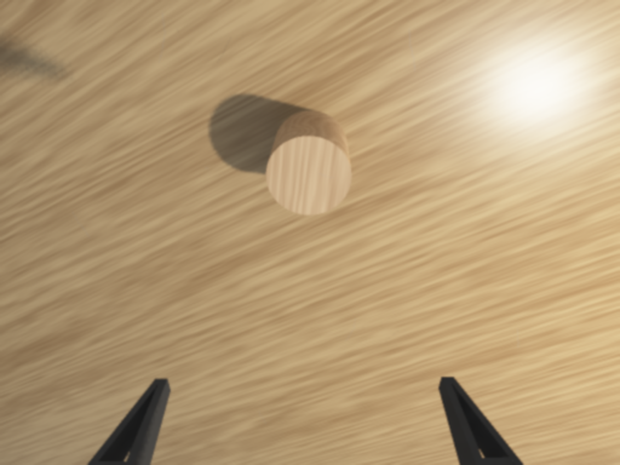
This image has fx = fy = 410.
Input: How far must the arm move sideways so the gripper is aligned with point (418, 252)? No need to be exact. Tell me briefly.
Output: About 3 in to the right, I think.
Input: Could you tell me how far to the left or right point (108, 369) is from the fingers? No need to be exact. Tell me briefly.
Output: 8 in to the left, roughly.
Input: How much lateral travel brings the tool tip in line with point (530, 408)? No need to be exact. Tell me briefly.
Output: Around 9 in to the right.
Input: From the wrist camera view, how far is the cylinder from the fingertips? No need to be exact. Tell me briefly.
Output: 6 in, roughly.
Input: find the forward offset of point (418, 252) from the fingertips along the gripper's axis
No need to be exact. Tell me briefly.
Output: 7 in in the pointing direction.
